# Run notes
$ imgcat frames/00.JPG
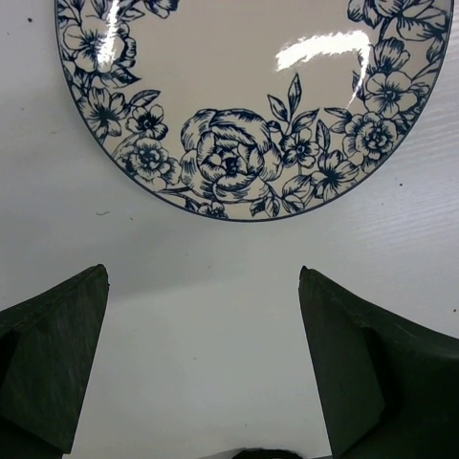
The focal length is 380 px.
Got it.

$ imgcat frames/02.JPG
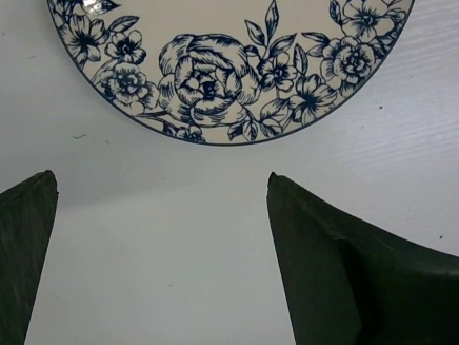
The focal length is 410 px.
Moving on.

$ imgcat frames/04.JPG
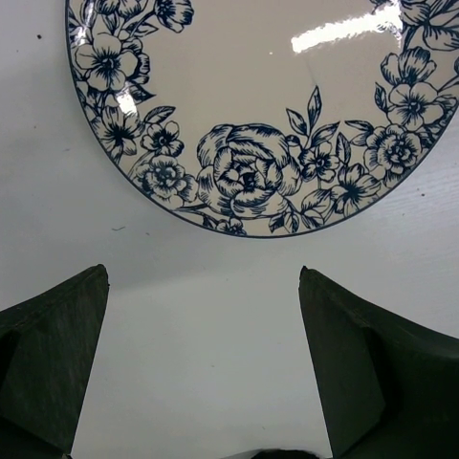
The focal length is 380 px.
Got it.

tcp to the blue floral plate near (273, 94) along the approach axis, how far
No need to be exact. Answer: About 0.12m, forward only.
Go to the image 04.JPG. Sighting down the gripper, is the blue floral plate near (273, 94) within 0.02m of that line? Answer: Nope.
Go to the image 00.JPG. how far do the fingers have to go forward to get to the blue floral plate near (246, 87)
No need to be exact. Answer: 0.13m.
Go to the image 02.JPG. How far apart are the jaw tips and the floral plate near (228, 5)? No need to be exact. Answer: Something like 0.15m.
